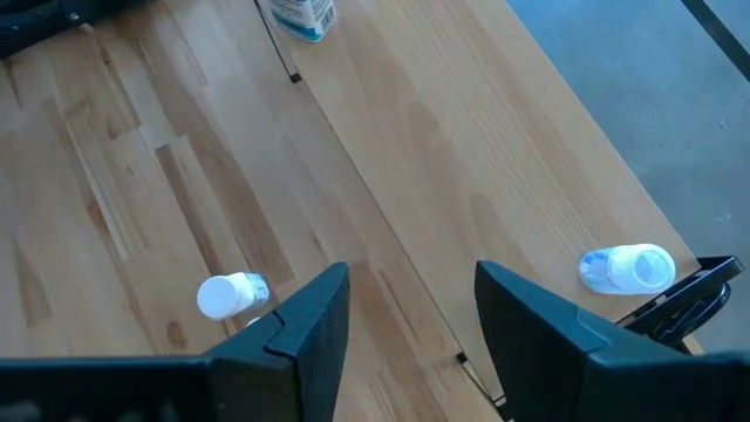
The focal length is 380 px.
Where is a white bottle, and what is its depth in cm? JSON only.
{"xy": [631, 269], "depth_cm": 24.1}
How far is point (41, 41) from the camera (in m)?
0.503
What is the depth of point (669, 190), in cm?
127.9
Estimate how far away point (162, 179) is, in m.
0.468
